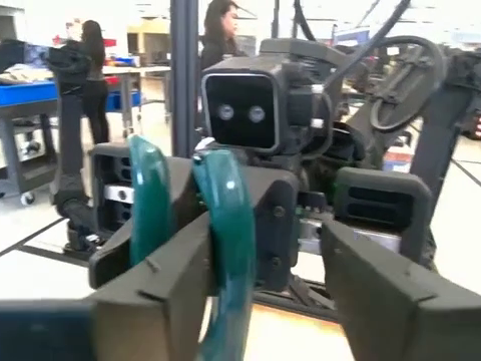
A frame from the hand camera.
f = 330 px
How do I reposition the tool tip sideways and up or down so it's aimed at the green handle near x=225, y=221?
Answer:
15 millimetres to the left and 9 millimetres up
